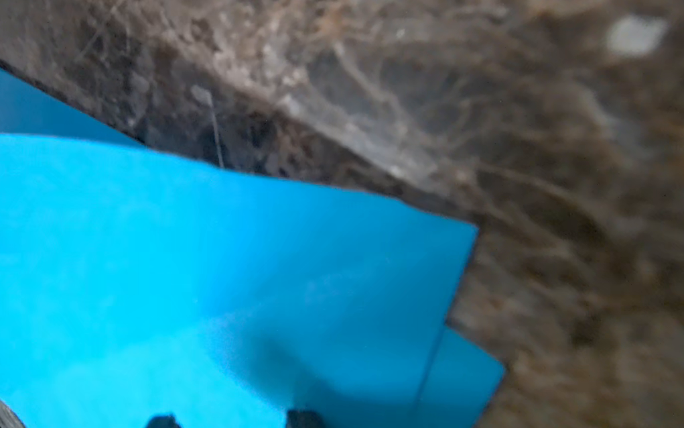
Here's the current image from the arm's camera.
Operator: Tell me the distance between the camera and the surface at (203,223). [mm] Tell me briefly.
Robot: The surface at (203,223) sits 87 mm from the camera.
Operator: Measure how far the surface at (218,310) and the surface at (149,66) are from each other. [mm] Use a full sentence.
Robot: Measured point to point, the surface at (218,310) and the surface at (149,66) are 50 mm apart.
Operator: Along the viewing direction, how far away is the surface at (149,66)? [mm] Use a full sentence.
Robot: The estimated depth of the surface at (149,66) from the camera is 84 mm.
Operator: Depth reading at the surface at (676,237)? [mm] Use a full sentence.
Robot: Along the camera's viewing axis, the surface at (676,237) is 59 mm out.
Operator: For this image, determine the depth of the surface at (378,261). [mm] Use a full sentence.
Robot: The distance from the camera to the surface at (378,261) is 75 mm.
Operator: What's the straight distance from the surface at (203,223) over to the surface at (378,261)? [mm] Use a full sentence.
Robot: The 3D distance between the surface at (203,223) and the surface at (378,261) comes to 35 mm.
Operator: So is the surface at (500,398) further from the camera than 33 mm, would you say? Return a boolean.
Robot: true
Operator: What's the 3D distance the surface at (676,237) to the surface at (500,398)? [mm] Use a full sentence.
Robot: As the crow flies, the surface at (676,237) to the surface at (500,398) is 32 mm.
